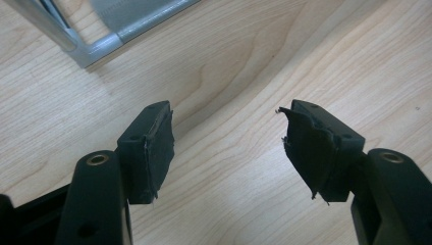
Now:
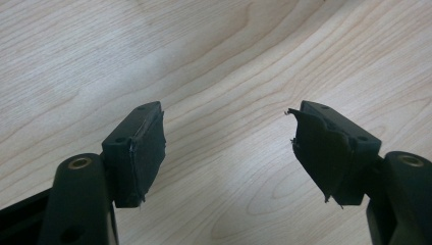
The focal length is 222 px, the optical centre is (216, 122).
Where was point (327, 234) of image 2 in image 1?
out of view
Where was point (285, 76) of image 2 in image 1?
[240, 130]
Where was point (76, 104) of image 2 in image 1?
[45, 174]
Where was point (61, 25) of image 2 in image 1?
[28, 101]
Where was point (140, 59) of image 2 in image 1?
[102, 127]
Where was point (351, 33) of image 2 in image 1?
[300, 84]
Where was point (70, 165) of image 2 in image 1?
on the gripper
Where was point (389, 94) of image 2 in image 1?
hidden
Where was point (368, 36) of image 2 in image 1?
[316, 85]
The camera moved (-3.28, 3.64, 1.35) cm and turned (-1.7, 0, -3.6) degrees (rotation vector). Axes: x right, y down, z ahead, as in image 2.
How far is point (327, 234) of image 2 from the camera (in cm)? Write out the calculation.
In image 1: out of view, so can't triangulate
Depth by eye ≈ 16.2 cm
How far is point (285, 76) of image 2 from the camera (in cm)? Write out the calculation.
In image 1: (240, 130)
Lens distortion: small
Without the rotation = (240, 130) rotated by (1.7, 0, 3.6) degrees = (240, 125)
Parallax in y = 125 - 76 = 49 px
Pixels from centre = 125 - 122 = 3 px
Depth = (focal length × move down - pixels from centre × move ahead) / parallax = (222 × 3.64 - 3 × 1.35) / 49 = (808.08 - 4.05) / 49 = 804.03 / 49 = 16.4 cm
